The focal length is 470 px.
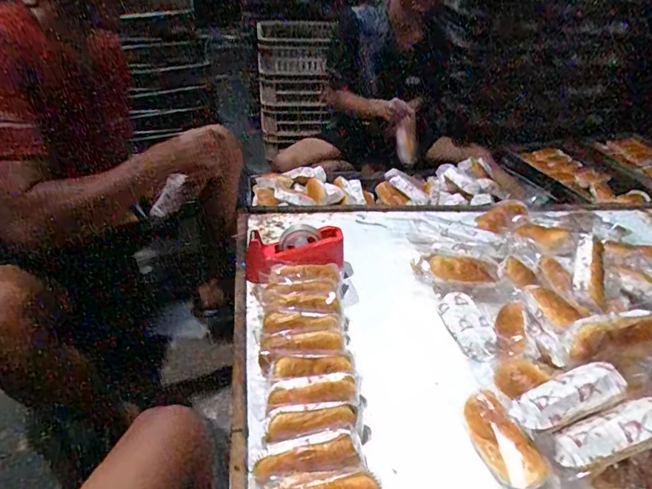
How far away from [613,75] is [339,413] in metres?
2.27

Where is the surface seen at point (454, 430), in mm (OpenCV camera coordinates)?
(199, 288, 722)

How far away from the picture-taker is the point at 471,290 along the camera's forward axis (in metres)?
0.95

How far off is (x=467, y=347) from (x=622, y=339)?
0.782 feet

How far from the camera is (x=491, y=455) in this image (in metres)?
0.65

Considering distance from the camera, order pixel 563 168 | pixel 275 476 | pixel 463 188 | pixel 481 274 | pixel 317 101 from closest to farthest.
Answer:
1. pixel 275 476
2. pixel 481 274
3. pixel 463 188
4. pixel 317 101
5. pixel 563 168

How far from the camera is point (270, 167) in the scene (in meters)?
1.85

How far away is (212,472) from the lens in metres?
0.59

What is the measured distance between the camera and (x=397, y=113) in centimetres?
150.6

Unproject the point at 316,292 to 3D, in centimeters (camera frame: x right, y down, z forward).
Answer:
(-1.7, 9.0, 87.4)

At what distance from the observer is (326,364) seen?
2.454 feet

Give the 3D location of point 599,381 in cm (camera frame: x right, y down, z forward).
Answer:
(36.9, 18.6, 63.0)

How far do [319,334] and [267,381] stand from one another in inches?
4.71

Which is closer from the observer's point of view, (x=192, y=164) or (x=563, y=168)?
(x=192, y=164)

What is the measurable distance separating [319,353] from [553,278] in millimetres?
502

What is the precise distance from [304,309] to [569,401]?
1.423 feet

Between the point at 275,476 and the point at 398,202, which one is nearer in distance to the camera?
the point at 275,476

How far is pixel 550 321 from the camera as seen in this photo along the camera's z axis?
784 mm

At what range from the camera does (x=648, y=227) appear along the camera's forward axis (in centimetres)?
125.0

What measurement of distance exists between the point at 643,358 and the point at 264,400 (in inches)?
22.86

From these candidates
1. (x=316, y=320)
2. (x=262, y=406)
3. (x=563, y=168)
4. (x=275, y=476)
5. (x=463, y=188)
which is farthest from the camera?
(x=563, y=168)

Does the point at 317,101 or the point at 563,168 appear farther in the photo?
the point at 563,168

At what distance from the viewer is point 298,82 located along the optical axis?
2005 millimetres
